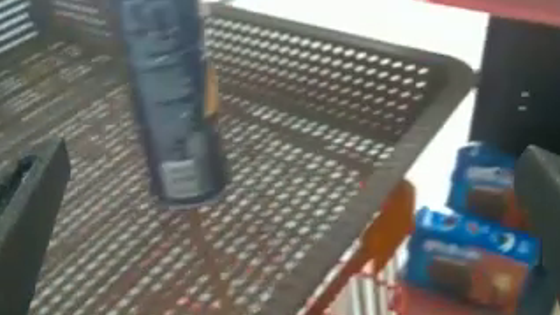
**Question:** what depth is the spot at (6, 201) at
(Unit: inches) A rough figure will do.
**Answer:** 4 inches

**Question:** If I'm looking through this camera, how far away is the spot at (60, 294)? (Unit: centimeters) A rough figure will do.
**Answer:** 40 centimeters

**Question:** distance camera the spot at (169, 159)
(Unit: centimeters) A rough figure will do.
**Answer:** 39 centimeters

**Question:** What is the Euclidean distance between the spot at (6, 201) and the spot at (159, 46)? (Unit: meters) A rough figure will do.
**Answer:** 0.25 meters

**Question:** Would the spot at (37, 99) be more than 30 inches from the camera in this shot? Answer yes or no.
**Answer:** no

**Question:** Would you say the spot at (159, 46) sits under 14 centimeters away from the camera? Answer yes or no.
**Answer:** no

